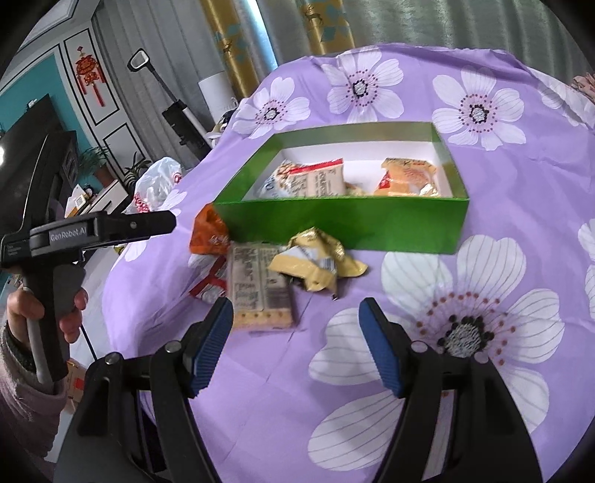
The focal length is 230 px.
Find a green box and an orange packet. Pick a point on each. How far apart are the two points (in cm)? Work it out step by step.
Green box: at (387, 223), depth ≈ 19.9 cm
Orange packet: at (209, 239), depth ≈ 28.9 cm
Gap across the image ≈ 20.1 cm
Depth gap = 28.9 − 19.9 = 9.0 cm
Total distance = √(gap across the image² + depth gap²) = √(20.1² + 9.0²) = 22.0 cm
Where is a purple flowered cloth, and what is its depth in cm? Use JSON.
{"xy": [296, 406], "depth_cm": 14.4}
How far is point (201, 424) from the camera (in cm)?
14.1
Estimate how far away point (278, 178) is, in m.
0.305
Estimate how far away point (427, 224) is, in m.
0.183
